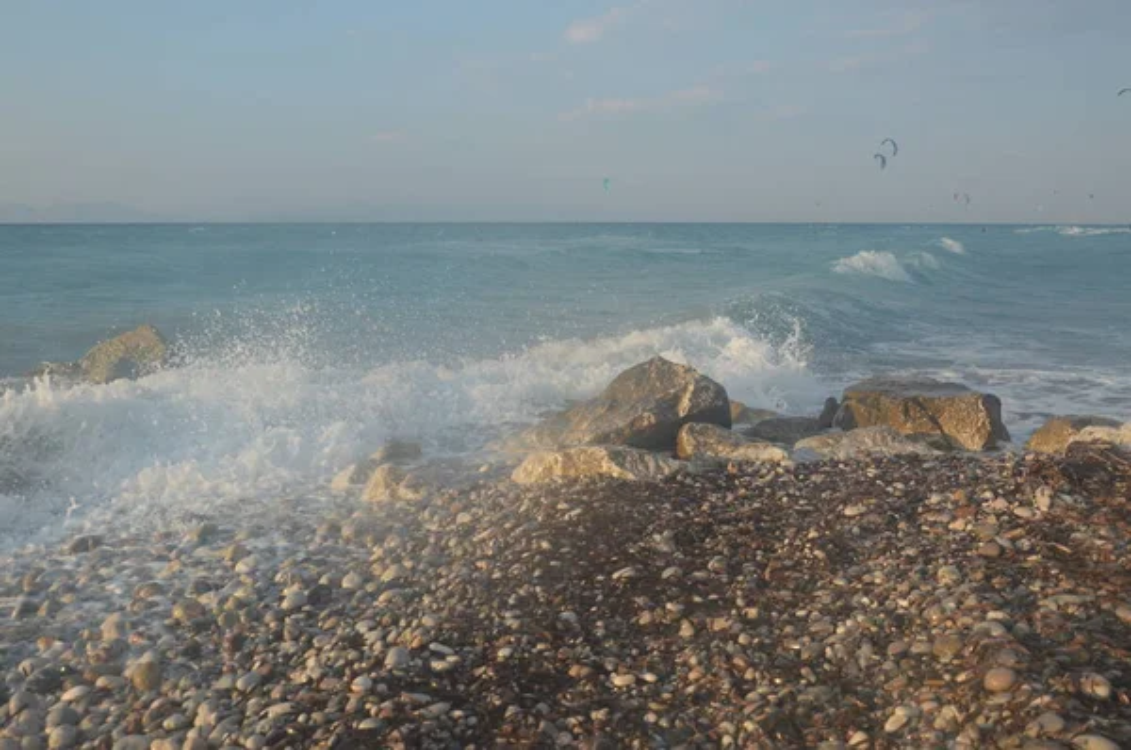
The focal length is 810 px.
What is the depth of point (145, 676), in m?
4.930
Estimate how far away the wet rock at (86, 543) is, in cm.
702.9
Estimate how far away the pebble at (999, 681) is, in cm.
402.7
